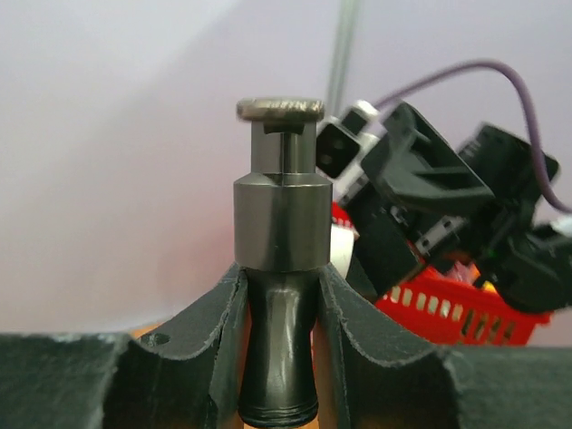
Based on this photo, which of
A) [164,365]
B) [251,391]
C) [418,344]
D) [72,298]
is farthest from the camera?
[72,298]

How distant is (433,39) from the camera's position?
2.639 feet

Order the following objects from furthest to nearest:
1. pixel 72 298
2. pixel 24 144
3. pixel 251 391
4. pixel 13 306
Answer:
pixel 72 298
pixel 13 306
pixel 24 144
pixel 251 391

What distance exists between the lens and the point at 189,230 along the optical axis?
2.556ft

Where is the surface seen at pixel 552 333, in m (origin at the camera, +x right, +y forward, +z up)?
(0.484, 0.702, -0.216)

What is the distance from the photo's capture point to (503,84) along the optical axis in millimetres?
726

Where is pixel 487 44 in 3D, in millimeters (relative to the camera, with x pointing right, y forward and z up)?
(382, 737, 322)

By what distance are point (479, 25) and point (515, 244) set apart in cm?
60.8

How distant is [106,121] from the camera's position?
0.613 metres

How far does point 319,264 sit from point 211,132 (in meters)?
0.682

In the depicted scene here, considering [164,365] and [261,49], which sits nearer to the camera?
[164,365]

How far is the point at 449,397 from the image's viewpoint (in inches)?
1.50

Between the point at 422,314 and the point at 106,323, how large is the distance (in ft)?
1.754

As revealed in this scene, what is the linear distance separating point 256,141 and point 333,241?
18.1cm

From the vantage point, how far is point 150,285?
0.741 meters

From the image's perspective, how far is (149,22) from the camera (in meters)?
0.624

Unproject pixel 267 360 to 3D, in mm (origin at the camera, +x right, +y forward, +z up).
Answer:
(-5, 112, -42)

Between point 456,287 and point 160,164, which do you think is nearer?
point 456,287

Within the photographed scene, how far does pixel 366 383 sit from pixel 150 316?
0.768 m

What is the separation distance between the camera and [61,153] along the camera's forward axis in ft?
1.890

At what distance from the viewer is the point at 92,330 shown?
67.6 centimetres

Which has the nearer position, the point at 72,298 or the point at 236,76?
the point at 72,298
